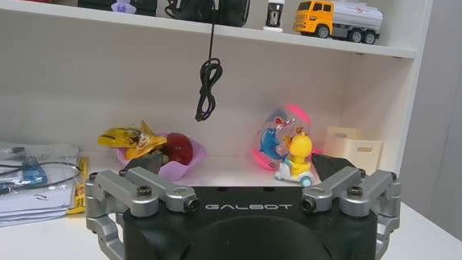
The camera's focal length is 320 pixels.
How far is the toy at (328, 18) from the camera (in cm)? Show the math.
Actual size: about 19.6 cm
Edges: (296, 14), (380, 25)
Size in pixels = sqrt((380 - 296)^2 + (25 - 14)^2) = 85 px
Depth = focal length * actual size / size in pixels = 320 * 19.6 / 85 = 73.8 cm
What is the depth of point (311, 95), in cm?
90.7
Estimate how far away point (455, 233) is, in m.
1.021
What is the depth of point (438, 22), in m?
1.005
